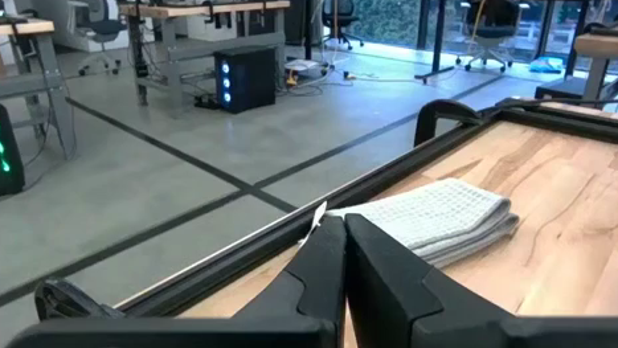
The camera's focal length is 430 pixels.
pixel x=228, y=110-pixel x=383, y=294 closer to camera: Pixel x=383, y=294.
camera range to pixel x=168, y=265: 69.6 inches.
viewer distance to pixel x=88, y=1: 162.7 inches.
